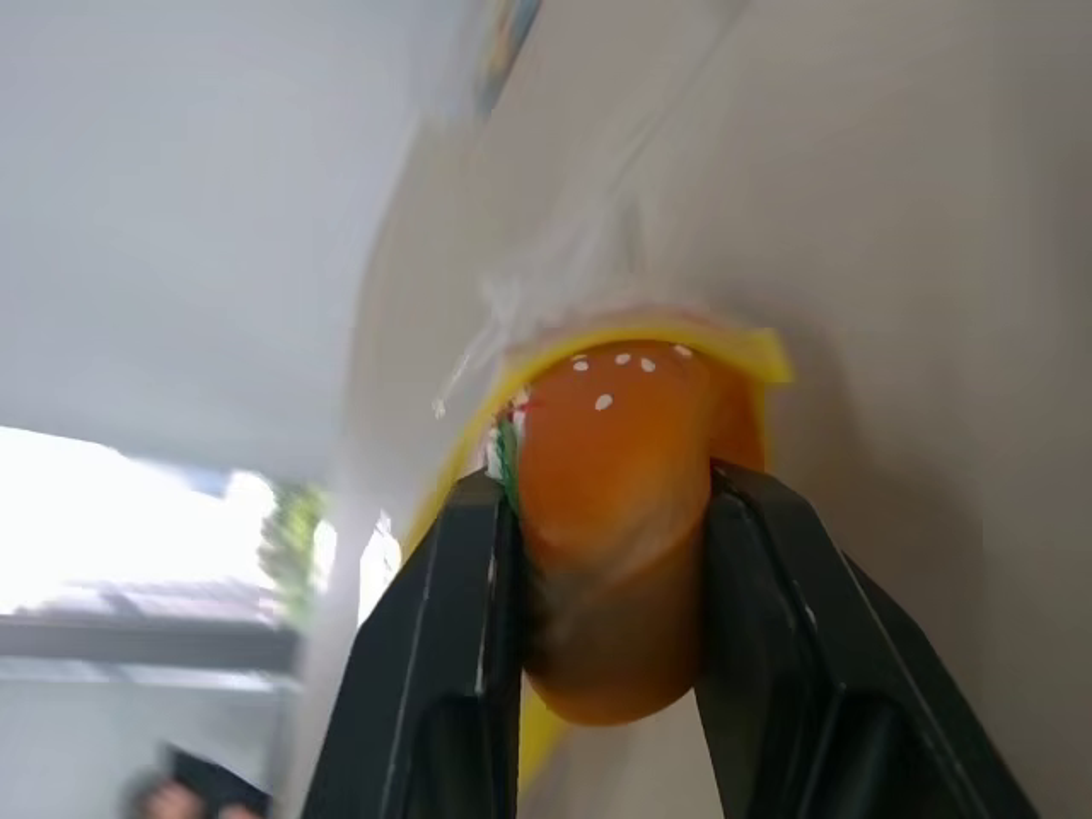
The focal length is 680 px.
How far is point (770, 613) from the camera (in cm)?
6.2
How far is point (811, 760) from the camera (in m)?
0.060
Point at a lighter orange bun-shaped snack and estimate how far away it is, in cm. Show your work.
Position in the image: (623, 422)
Opposite edges: (626, 341), (658, 708)
Apparent size = sqrt((658 - 626)**2 + (708 - 341)**2) = 368 px
Real size ~ 4.3 cm
Depth = focal length * real size / apparent size = 680 * 4.3 / 368 = 7.9 cm
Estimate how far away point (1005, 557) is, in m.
0.078
